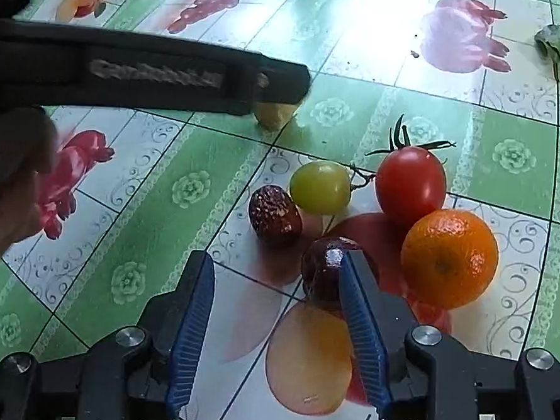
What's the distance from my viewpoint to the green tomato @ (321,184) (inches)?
6.2 in, roughly.
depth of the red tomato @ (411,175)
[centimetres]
Close to 14.2 cm.
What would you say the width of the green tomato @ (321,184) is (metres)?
That'd be about 0.026 m.
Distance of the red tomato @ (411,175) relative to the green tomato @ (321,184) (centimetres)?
approx 3.7 cm
